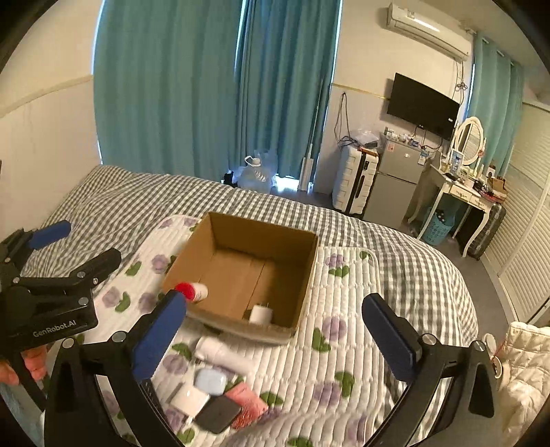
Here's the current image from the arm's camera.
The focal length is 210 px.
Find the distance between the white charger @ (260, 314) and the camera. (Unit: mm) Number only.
364

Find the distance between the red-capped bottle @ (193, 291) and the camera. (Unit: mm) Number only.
328

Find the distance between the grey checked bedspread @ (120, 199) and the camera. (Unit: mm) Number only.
482

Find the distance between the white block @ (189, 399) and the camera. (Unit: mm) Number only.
226

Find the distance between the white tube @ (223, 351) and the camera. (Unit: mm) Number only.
299

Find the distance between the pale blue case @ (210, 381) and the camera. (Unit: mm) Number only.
269

